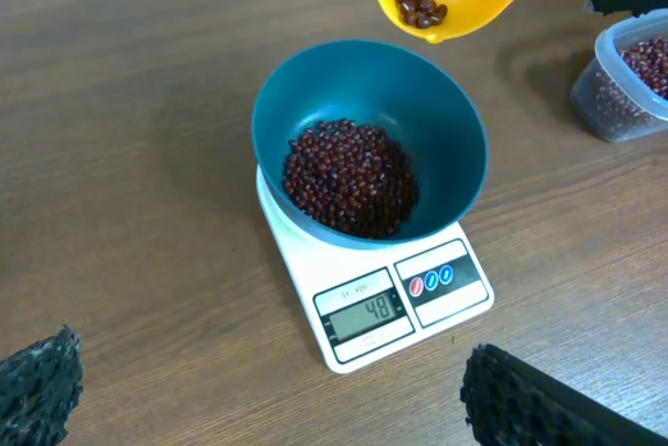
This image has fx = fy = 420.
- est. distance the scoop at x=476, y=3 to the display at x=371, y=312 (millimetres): 221
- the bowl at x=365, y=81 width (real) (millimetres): 165
